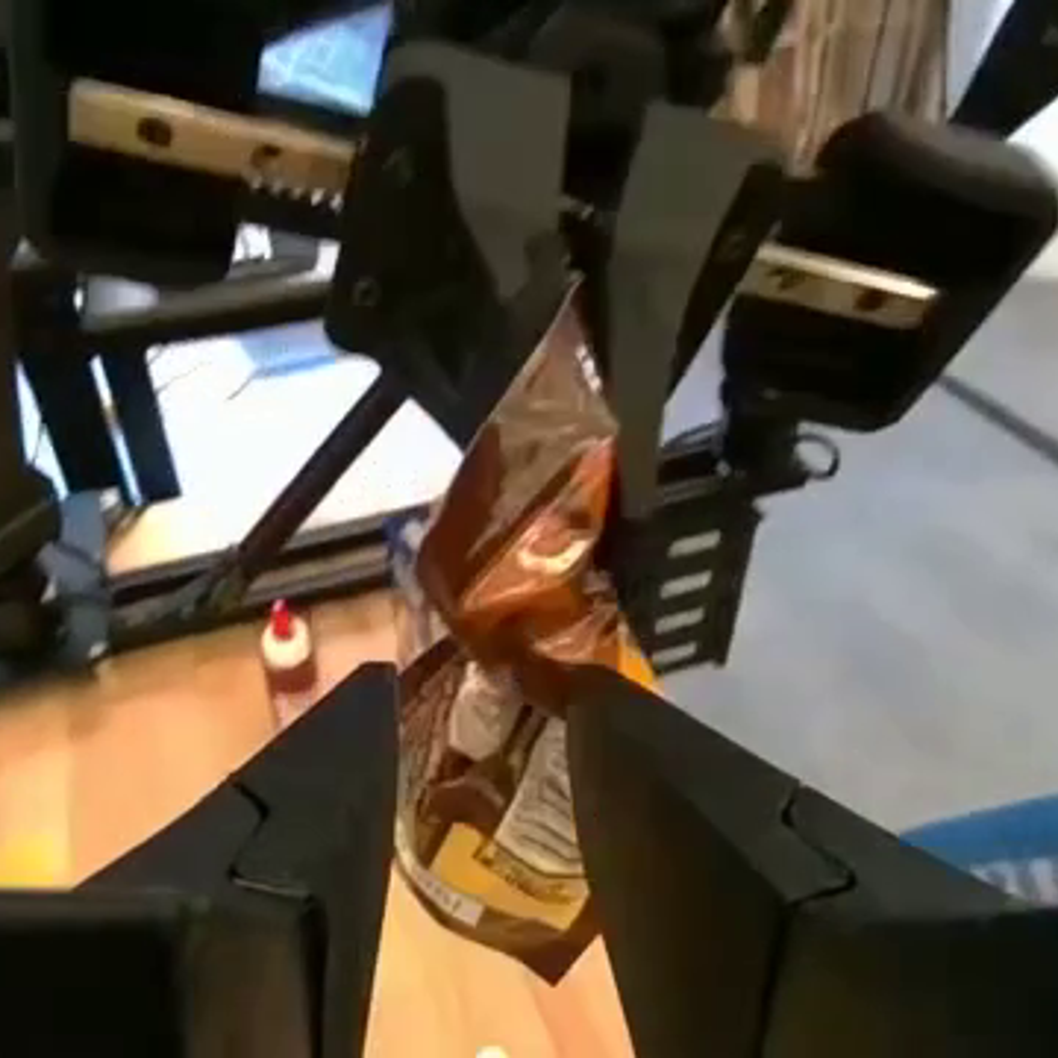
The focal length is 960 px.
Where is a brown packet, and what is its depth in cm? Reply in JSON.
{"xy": [515, 589], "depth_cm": 12.1}
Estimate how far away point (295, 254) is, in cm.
108.8
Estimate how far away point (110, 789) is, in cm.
61.9
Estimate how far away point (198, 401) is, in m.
2.478
